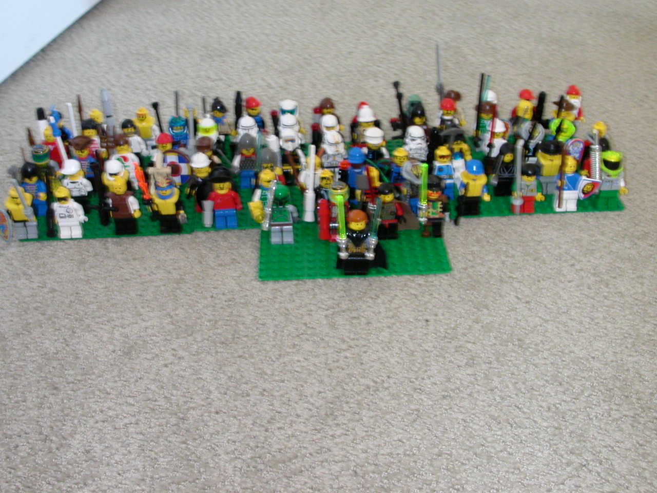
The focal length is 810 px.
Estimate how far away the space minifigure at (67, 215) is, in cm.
57.5
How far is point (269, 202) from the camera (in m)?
0.557
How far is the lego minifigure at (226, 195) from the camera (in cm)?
57.8
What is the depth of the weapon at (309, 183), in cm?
59.1
